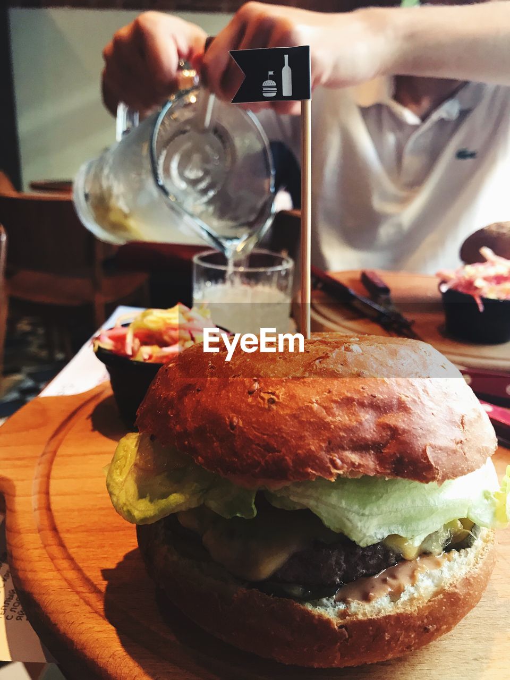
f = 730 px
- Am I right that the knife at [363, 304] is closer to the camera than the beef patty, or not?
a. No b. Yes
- a
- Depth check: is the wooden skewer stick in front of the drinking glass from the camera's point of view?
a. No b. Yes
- b
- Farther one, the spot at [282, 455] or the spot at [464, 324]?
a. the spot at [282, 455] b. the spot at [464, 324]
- b
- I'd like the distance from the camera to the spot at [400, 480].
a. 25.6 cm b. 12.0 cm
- a
